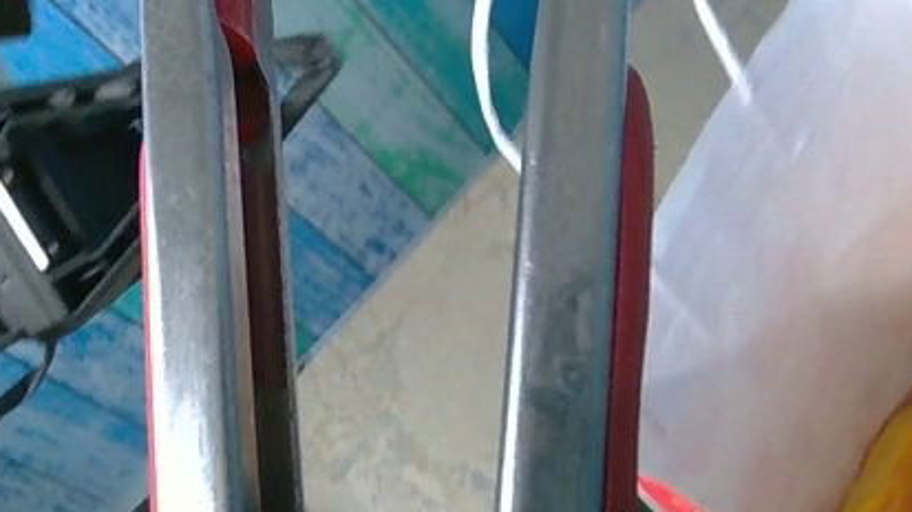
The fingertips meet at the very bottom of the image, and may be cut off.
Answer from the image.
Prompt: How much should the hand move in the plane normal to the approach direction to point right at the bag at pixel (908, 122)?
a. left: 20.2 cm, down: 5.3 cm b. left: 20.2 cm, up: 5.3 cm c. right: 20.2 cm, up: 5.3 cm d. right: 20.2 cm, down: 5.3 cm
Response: d.

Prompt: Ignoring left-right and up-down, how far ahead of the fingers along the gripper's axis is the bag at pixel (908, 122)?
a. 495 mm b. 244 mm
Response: b.

